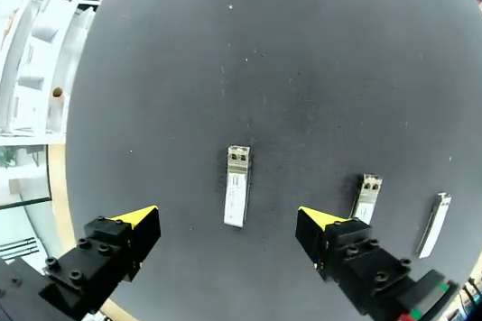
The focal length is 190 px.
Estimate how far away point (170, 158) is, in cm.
15.5
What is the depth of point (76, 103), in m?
0.222
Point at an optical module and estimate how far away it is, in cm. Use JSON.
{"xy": [236, 185], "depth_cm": 12.8}
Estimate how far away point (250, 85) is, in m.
0.131
